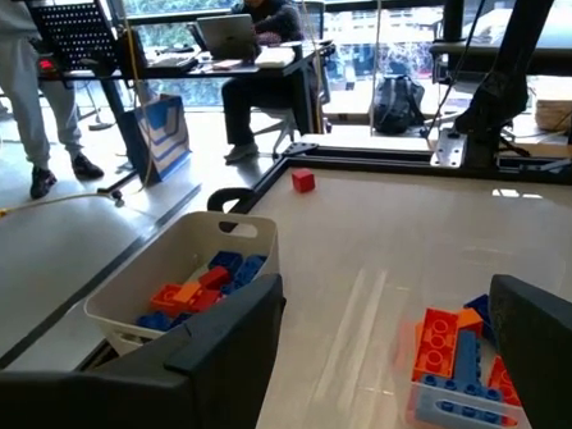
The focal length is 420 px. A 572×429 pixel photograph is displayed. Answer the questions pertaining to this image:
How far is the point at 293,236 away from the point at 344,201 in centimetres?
12.2

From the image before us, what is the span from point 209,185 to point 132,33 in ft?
3.270

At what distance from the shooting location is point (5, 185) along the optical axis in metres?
3.285

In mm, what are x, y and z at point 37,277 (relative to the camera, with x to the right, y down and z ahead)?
(-1226, 315, 2208)

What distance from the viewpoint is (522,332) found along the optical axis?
0.082 m

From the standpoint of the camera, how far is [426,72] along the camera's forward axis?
10.625ft

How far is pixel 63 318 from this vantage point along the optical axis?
1.900 m

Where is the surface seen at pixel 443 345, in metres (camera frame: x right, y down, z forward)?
(0.139, 0.116, 0.350)

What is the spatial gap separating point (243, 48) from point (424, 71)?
65.32 inches

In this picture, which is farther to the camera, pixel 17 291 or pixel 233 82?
pixel 233 82

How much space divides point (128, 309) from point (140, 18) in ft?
11.991

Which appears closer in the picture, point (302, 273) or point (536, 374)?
point (536, 374)

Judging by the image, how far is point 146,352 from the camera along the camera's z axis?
2.70 inches

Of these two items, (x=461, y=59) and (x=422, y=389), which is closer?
(x=422, y=389)

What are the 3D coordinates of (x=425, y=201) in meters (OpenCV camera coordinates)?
(0.227, -0.021, 0.651)

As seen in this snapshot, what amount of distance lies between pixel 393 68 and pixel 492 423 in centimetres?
339.4

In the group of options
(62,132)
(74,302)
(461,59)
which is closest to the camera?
(461,59)

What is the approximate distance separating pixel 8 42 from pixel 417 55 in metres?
2.686

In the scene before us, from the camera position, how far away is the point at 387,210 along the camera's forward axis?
2.119 ft

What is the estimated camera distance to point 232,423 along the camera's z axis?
0.250ft

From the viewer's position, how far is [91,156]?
3.531 m

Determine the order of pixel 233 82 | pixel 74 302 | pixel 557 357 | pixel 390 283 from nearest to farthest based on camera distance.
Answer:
1. pixel 557 357
2. pixel 390 283
3. pixel 74 302
4. pixel 233 82

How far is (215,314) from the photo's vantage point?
8.3 cm
